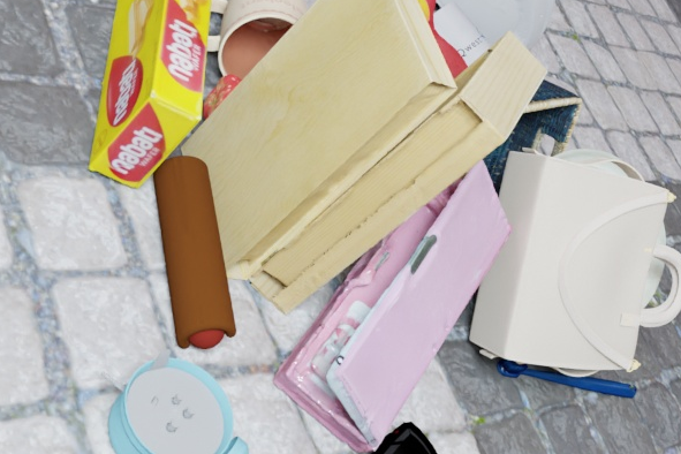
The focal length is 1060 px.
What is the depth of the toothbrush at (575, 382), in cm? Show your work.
Edge pixels: (497, 366), (635, 393)
True span across the line of sight ≈ 13.4 cm
Apparent span = √((635 - 497)² + (393 - 366)²) = 141 px
Depth = focal length · true span / apparent span = 1060 · 13.4 / 141 = 100.7 cm
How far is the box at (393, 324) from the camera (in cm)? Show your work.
Edge pixels: (492, 182), (319, 422)
True span across the line of sight ≈ 22.6 cm
Apparent span = √((492 - 319)² + (422 - 182)²) = 296 px
Depth = focal length · true span / apparent span = 1060 · 22.6 / 296 = 80.9 cm
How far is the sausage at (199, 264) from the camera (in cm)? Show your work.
Edge pixels: (178, 156), (208, 348)
True span across the line of sight ≈ 13.9 cm
Apparent span = √((208 - 178)² + (348 - 156)²) = 194 px
Depth = focal length · true span / apparent span = 1060 · 13.9 / 194 = 75.9 cm
